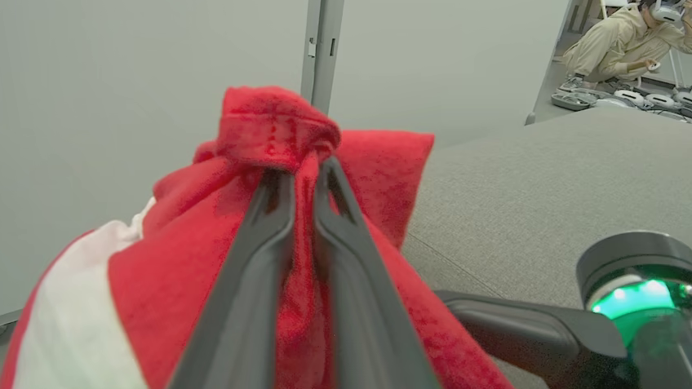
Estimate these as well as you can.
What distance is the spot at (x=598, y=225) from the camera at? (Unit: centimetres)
54.5

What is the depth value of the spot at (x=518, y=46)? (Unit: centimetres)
120.6

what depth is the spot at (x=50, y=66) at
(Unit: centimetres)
50.5

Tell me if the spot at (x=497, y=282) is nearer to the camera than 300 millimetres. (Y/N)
N

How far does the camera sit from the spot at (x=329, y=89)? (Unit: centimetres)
85.1

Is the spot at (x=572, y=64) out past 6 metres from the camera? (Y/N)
N

